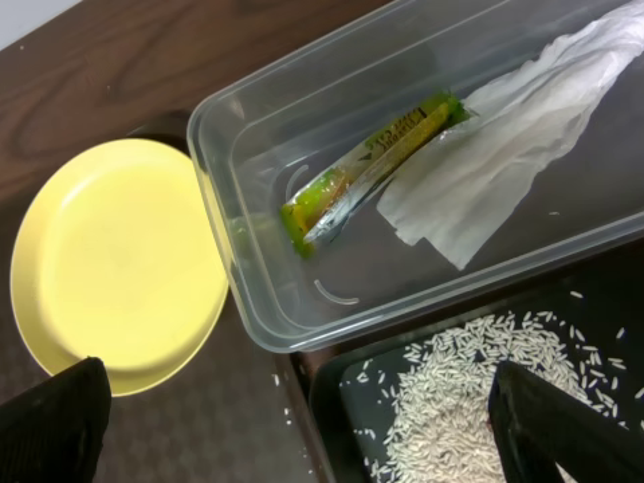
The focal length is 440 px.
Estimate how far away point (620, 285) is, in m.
0.242
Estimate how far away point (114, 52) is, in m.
0.372
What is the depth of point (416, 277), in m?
0.268
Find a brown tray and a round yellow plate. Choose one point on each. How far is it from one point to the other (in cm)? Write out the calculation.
Brown tray: at (204, 430), depth ≈ 29.4 cm
Round yellow plate: at (120, 289), depth ≈ 32.8 cm
Gap in the image plane ≈ 11.6 cm
Depth gap = 32.8 - 29.4 = 3.4 cm
Straight-line distance = sqrt(gap in the image plane^2 + depth gap^2) = sqrt(11.6^2 + 3.4^2) = 12.1 cm
